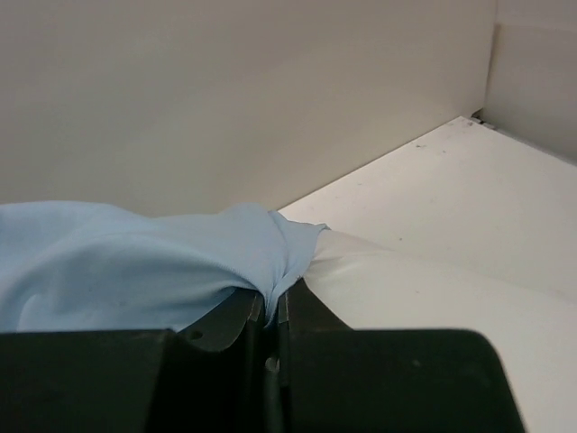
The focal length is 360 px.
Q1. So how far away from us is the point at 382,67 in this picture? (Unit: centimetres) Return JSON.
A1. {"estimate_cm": 52.3}

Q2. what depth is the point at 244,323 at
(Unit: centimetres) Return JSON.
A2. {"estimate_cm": 8.1}

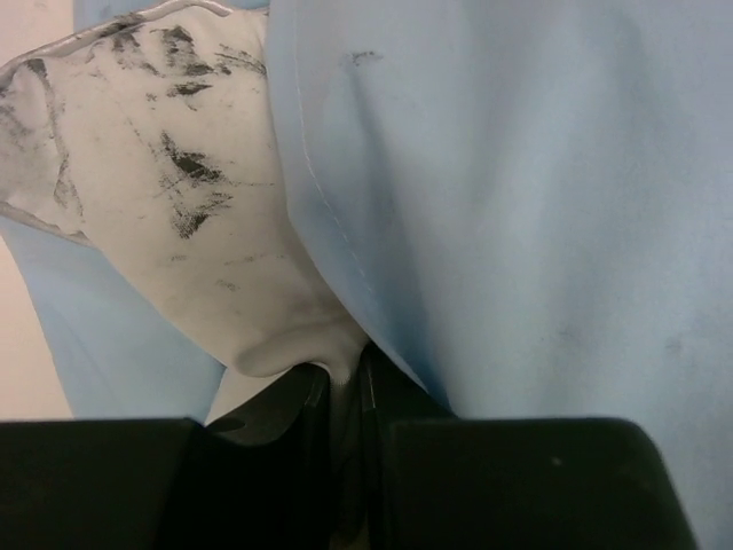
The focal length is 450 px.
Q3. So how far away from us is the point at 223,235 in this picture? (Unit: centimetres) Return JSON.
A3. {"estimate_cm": 11.9}

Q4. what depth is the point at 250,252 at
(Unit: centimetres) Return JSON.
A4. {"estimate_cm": 12.0}

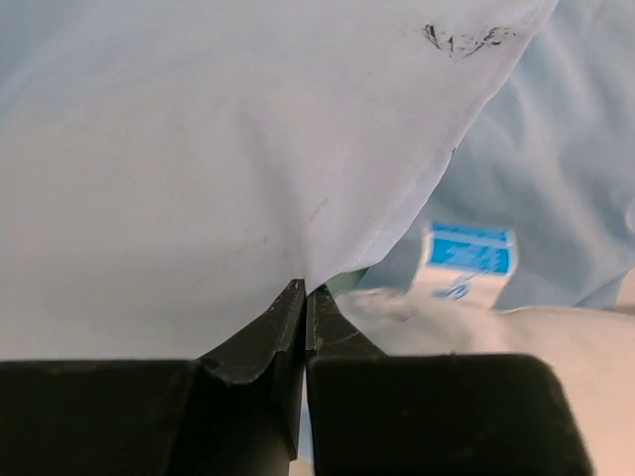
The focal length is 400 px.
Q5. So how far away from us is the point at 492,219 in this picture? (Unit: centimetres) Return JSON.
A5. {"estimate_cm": 29.7}

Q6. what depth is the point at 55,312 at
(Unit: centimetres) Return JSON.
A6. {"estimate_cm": 30.7}

